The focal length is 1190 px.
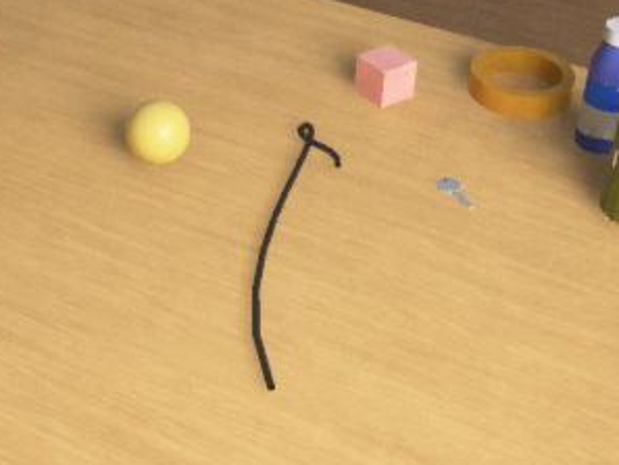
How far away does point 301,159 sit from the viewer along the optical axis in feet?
3.45

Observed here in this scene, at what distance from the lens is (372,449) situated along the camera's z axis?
2.636 ft

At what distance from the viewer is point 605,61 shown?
1044 mm

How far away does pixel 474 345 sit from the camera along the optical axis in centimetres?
88.8

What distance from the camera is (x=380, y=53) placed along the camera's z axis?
1.14 metres

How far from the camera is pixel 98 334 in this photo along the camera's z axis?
87.2cm

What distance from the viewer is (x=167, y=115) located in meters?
1.01
